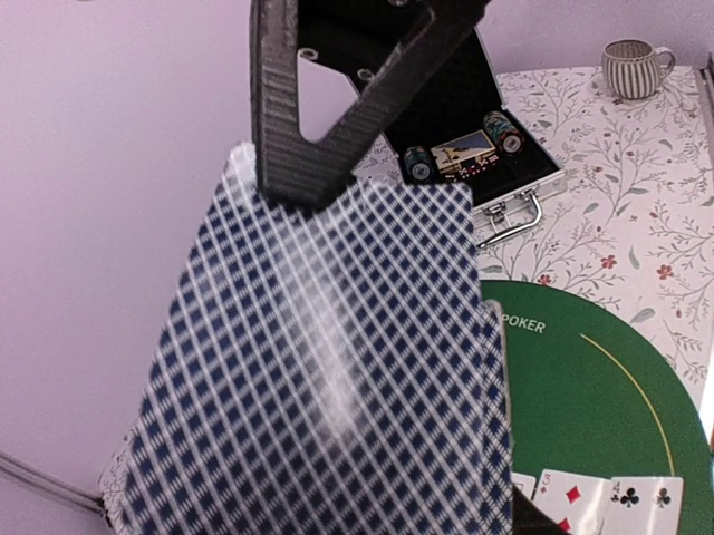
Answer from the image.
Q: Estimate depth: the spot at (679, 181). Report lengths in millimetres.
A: 331
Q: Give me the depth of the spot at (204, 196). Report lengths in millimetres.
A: 622
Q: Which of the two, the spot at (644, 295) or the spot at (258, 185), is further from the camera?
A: spot at (644, 295)
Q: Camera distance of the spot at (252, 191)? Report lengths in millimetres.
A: 80
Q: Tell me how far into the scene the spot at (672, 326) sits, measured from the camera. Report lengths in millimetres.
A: 255
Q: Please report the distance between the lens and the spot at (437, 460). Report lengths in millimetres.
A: 61
